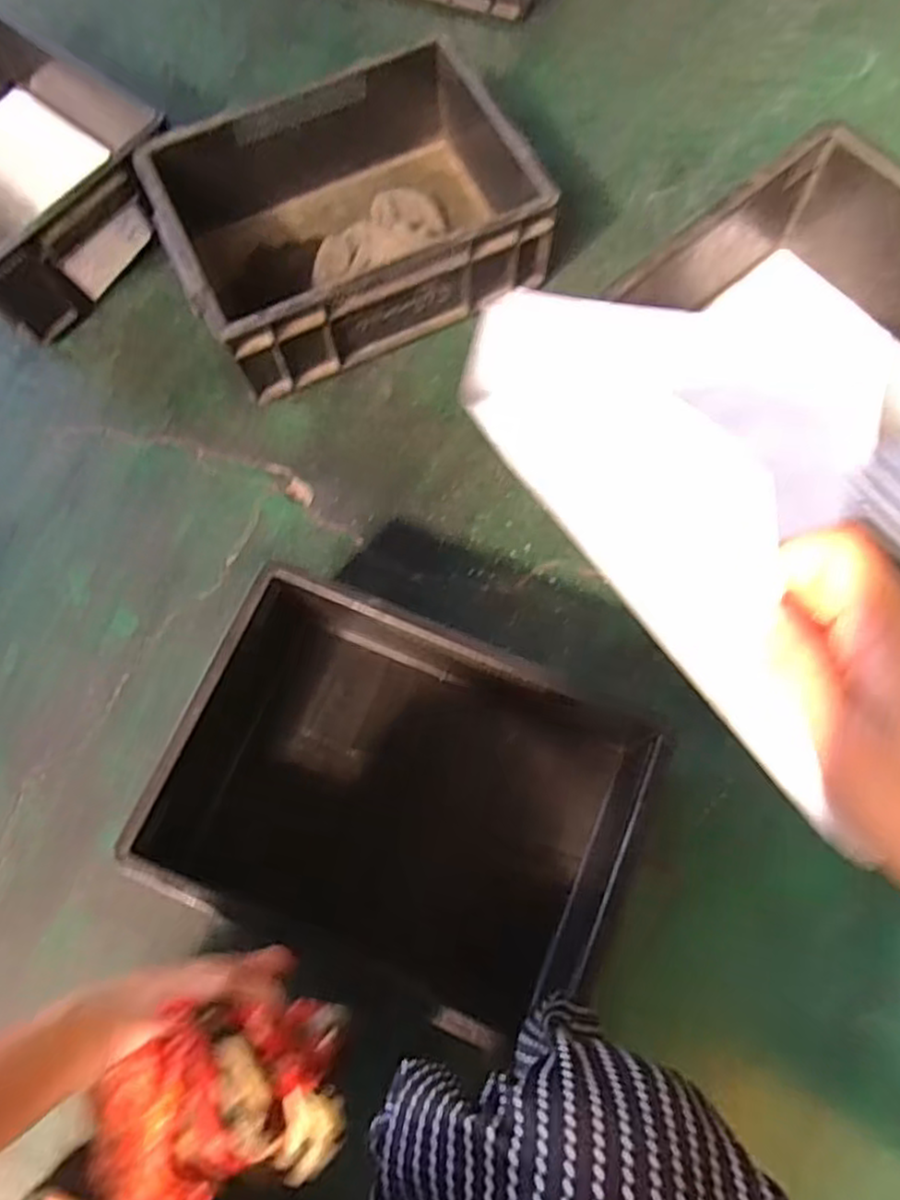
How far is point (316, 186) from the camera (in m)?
0.683
